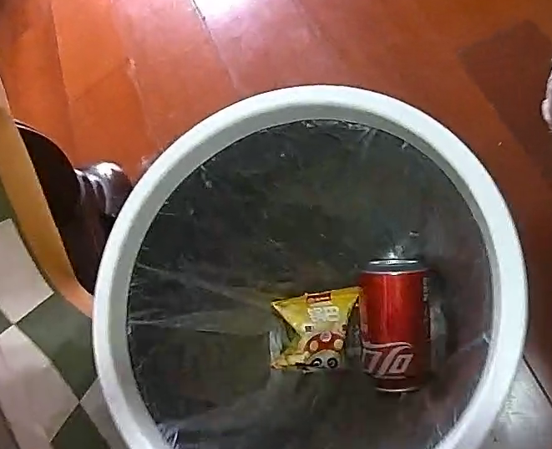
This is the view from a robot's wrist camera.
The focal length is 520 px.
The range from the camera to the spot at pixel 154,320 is 13 inches.
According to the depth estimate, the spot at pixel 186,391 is 13 inches from the camera.
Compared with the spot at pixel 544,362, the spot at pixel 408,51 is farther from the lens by 6 inches.
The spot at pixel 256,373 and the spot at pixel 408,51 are 16 inches apart.
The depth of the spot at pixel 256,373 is 17 inches.
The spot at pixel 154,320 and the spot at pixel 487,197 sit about 9 inches from each other.
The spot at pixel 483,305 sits 10 inches from the camera.
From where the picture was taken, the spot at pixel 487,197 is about 9 inches away.
